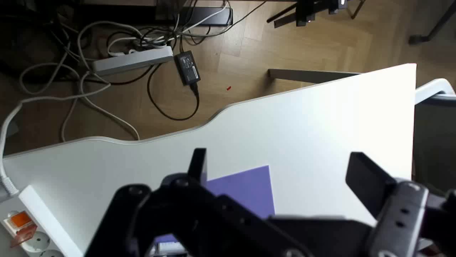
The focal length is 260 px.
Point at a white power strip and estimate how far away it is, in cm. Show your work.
Location: (136, 60)
Edges: (93, 69), (172, 52)
Size in pixels = √((172 − 93)² + (69 − 52)²) = 81 px
Real size ≈ 29.3 cm
Depth = focal length × real size / size in pixels = 260 × 29.3 / 81 = 94.0 cm
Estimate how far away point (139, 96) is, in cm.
117.4
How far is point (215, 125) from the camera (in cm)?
51.3
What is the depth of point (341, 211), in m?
0.667
